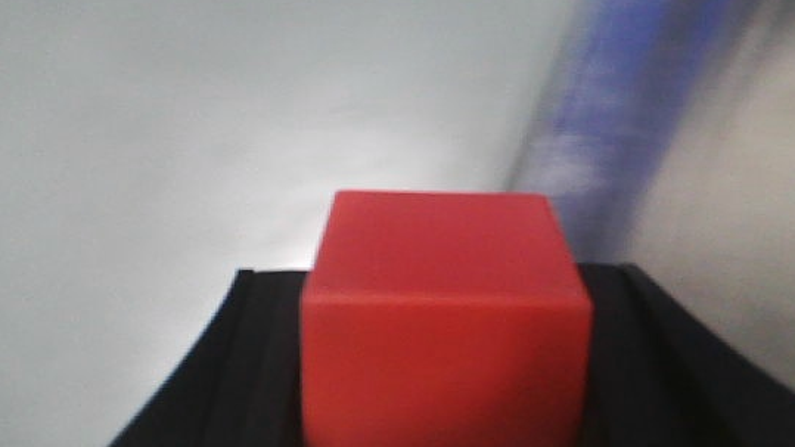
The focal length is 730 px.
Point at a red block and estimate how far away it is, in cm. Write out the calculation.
Location: (446, 307)
Edge pixels: (303, 345), (587, 345)
Apparent size = 587 − 303 = 284 px
Physical size ≈ 3.2 cm
Distance = focal length × physical size ÷ apparent size = 730 × 3.2 ÷ 284 = 8.2 cm
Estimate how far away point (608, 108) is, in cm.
26.2
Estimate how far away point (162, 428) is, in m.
0.078
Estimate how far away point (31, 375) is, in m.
0.241
